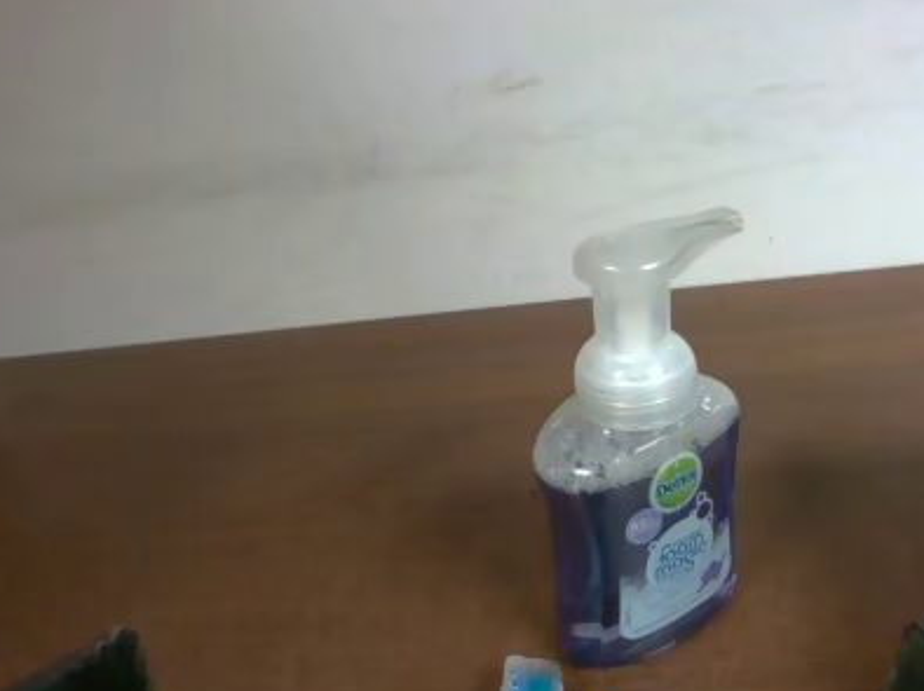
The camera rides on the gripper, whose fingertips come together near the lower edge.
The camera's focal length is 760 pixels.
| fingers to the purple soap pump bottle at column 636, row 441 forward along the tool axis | 15.2 cm |
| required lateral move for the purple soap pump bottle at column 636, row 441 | Right |
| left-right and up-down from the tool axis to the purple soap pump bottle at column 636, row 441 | 3.7 cm to the right and 5.3 cm down |
